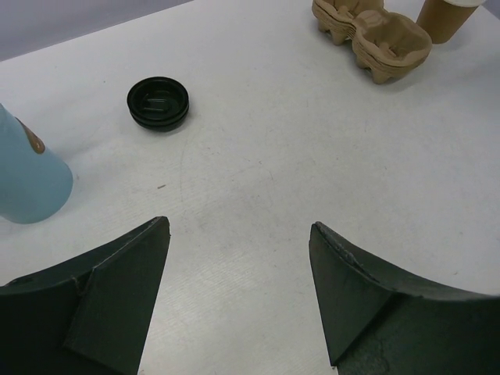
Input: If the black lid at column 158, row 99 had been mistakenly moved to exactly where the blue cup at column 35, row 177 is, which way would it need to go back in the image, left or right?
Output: right
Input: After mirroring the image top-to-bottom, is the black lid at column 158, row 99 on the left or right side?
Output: left
